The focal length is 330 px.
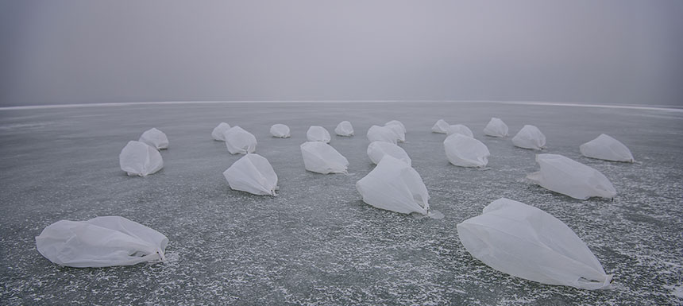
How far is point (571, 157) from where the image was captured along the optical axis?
4102 millimetres

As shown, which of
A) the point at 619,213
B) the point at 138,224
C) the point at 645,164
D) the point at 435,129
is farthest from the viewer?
the point at 435,129

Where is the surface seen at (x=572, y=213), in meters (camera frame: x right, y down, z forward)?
(1.52, 0.40, 2.21)

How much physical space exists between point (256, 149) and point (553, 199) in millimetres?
3528

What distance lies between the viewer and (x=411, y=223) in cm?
202

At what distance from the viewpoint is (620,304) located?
4.09 feet

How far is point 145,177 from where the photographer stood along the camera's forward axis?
10.5ft

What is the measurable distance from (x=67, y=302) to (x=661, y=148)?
6544 mm

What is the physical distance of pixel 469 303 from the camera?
1.26 m

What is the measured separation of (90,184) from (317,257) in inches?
97.7

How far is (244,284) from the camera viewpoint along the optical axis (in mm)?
1390

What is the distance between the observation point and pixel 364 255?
163 centimetres

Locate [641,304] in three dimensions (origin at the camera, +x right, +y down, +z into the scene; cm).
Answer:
(112, 57, 125)

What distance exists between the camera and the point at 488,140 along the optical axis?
556 cm

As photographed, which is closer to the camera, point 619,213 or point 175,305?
point 175,305

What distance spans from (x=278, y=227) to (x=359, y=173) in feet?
4.73

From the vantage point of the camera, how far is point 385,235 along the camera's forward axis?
6.11ft

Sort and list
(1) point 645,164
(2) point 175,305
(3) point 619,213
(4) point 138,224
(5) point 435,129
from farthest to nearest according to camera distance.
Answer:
(5) point 435,129 → (1) point 645,164 → (3) point 619,213 → (4) point 138,224 → (2) point 175,305

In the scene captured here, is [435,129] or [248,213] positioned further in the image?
[435,129]

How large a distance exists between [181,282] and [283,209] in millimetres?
956

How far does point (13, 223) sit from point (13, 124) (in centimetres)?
783

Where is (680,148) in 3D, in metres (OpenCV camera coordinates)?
(4.79, -0.07, 4.73)
